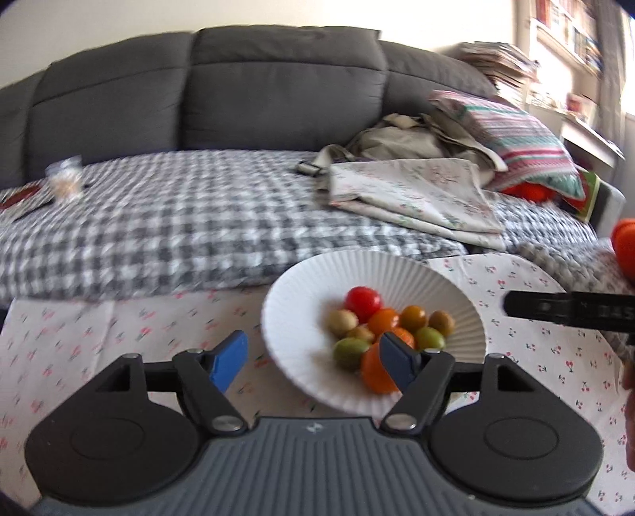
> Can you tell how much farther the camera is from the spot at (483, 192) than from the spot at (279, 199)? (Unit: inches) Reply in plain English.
Around 3.9 inches, I think.
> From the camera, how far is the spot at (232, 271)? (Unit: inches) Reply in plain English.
It's roughly 13.4 inches from the lens.
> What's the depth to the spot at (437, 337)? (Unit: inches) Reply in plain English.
Approximately 9.7 inches.
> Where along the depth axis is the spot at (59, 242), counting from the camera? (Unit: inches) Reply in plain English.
Maybe 11.6 inches.
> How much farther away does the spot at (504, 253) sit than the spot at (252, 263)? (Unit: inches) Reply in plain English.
Around 3.4 inches, I think.
